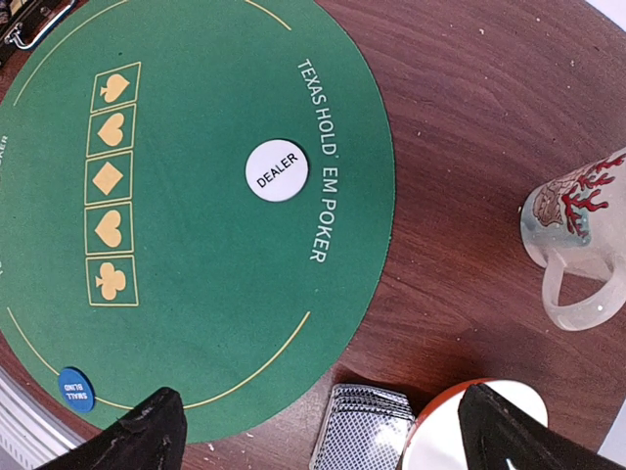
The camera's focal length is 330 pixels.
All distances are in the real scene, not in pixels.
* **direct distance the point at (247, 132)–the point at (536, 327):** 296 millimeters
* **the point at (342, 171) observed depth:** 245 millimeters
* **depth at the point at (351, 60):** 248 millimeters
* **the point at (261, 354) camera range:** 243 millimeters
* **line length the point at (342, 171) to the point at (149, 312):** 195 millimeters
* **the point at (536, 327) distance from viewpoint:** 241 millimeters
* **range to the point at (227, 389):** 244 millimeters
